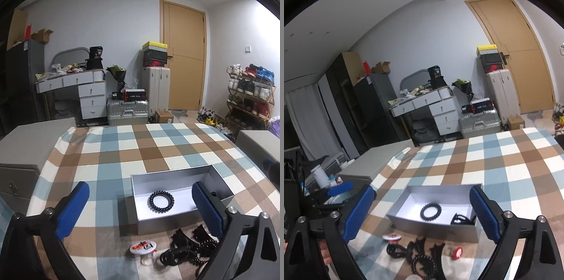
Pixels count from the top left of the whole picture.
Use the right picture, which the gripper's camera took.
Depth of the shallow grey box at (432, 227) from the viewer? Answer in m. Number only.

0.185

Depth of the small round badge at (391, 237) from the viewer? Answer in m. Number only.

0.220

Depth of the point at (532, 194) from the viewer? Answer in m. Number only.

0.196

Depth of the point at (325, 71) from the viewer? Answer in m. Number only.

2.209

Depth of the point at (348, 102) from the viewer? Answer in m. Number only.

2.308

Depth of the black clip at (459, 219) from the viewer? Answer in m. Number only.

0.202

